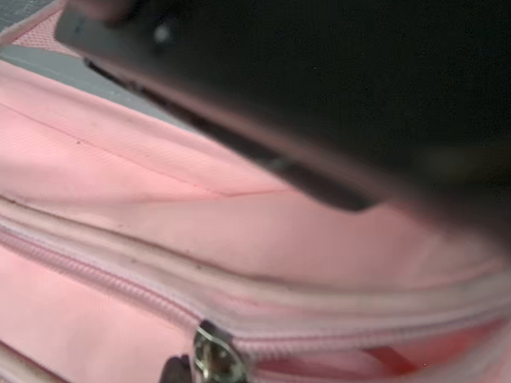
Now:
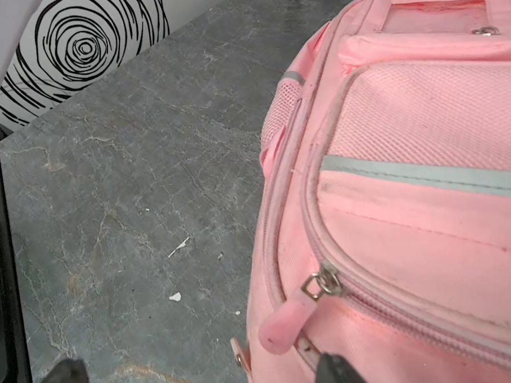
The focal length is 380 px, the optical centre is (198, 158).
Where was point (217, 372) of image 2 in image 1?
out of view
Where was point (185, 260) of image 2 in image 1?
out of view
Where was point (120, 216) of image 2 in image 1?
out of view
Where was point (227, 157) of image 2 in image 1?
out of view
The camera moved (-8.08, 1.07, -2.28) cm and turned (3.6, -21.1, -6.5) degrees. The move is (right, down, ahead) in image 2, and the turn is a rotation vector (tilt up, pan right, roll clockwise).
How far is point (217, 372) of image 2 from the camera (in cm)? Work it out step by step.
Match in image 1: out of view, so can't triangulate
Estimated depth ≈ 27.7 cm
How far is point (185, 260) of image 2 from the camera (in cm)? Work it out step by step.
Match in image 1: out of view, so can't triangulate
Estimated depth ≈ 34.3 cm
